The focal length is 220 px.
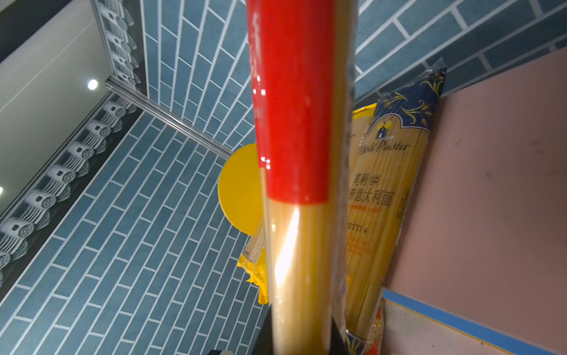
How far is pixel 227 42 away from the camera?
47.4 cm

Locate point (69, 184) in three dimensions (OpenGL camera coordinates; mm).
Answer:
(-621, -21, -681)

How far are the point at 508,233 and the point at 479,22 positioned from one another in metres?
0.30

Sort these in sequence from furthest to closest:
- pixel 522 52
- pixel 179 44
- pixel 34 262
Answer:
1. pixel 34 262
2. pixel 179 44
3. pixel 522 52

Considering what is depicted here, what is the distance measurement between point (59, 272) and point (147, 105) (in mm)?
524

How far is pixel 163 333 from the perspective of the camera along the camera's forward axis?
28.17 inches

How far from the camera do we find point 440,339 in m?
0.46

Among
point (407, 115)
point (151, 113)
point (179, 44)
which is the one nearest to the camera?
point (407, 115)

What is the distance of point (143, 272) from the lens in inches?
28.44

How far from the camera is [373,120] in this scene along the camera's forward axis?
0.905 feet

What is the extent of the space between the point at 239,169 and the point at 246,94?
0.701 feet

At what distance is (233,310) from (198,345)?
0.14 metres

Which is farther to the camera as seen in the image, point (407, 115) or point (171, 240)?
point (171, 240)

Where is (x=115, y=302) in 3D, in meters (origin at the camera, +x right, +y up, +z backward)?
(-0.499, -0.346, -0.675)

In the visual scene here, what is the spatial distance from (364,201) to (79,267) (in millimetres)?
818

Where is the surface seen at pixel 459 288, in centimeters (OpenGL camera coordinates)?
(12.4, -7.3, -14.8)

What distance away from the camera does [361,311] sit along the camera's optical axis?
0.18m

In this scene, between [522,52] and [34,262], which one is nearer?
[522,52]

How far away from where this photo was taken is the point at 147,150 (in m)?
0.80

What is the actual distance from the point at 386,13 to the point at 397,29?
2.8 centimetres

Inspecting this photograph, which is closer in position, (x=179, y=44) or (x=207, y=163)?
(x=179, y=44)

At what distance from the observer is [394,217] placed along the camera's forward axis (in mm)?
200

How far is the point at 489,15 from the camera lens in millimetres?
282
